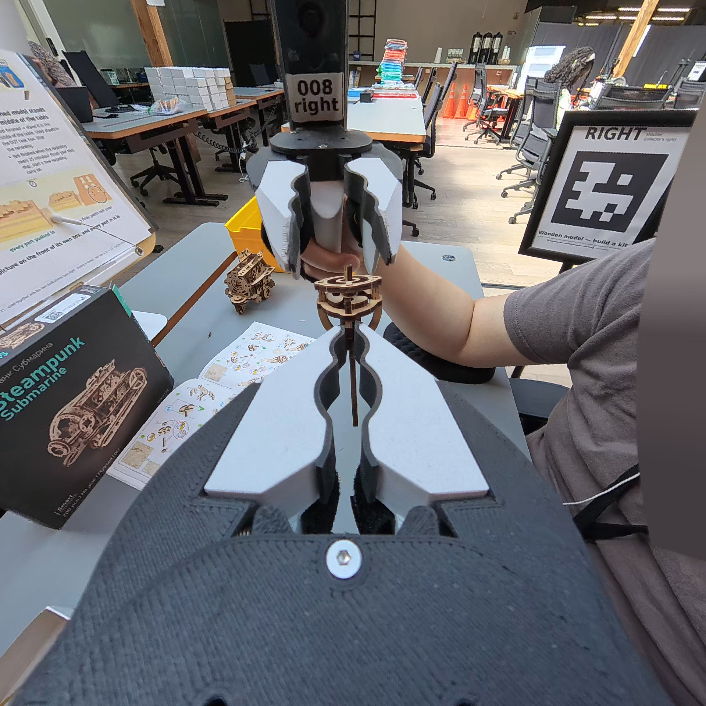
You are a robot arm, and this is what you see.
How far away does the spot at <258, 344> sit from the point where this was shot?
503 millimetres

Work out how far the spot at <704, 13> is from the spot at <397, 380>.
8958 millimetres

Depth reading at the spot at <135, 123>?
1917 millimetres

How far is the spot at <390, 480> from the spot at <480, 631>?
30 millimetres

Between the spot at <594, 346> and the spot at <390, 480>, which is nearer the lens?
the spot at <390, 480>

